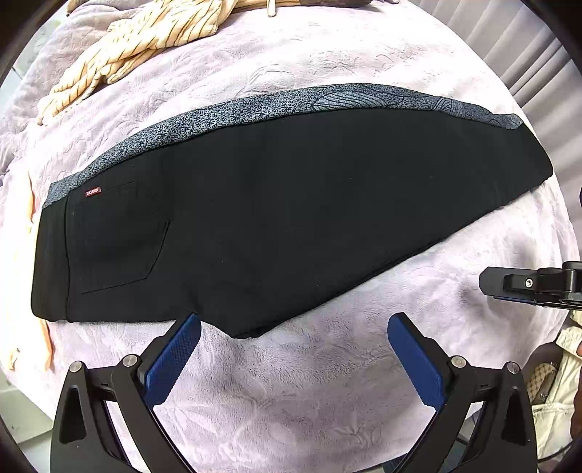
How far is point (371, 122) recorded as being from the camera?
19.3 cm

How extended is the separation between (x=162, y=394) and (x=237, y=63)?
1.223ft

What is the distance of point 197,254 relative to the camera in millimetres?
172

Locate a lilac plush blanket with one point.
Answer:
(291, 400)

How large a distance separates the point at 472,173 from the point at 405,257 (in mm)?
162

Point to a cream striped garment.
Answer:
(146,40)

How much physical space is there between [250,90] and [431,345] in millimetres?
318

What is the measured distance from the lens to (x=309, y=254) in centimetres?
17.7

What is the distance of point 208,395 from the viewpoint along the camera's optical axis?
158 millimetres

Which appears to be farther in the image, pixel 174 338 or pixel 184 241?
pixel 184 241

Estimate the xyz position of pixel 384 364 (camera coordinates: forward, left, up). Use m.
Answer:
(0.166, -0.080, -0.104)

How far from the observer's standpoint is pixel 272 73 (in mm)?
245

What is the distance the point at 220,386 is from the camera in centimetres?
16.1

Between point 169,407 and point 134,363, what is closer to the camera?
point 134,363

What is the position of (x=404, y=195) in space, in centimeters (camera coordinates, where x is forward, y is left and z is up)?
(18.9, -10.5, 4.7)

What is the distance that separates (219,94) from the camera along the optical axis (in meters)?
0.239

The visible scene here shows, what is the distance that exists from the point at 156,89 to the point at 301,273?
0.379 metres

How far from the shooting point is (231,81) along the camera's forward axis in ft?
0.789

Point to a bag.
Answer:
(549, 385)
